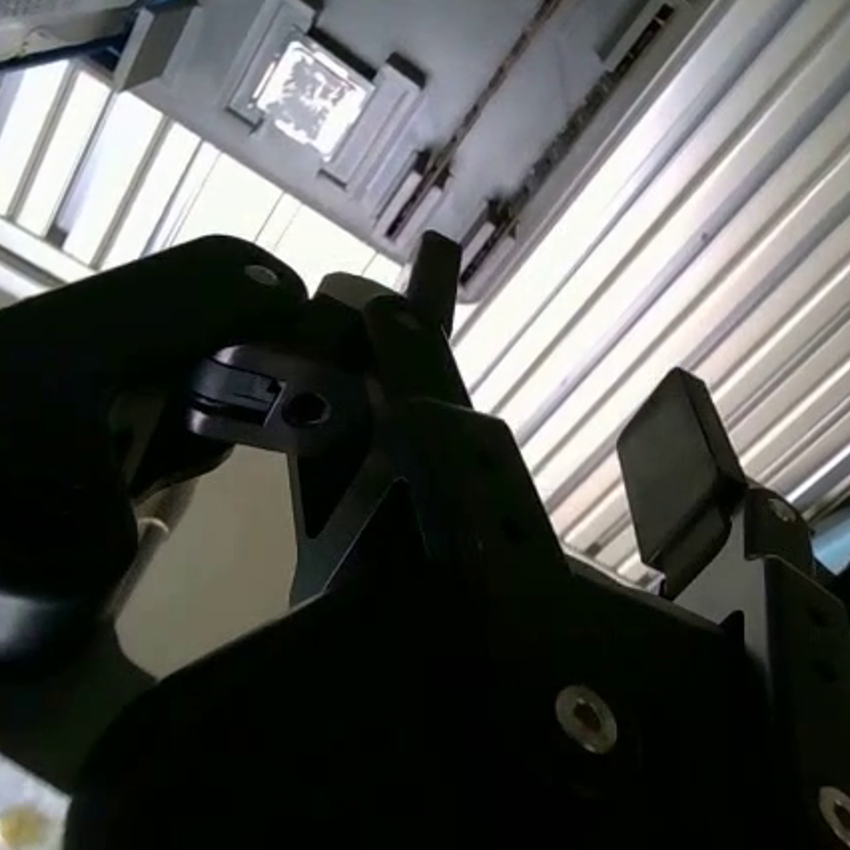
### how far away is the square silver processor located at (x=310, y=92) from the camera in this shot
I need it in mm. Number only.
306

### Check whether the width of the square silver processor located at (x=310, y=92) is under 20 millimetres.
nope

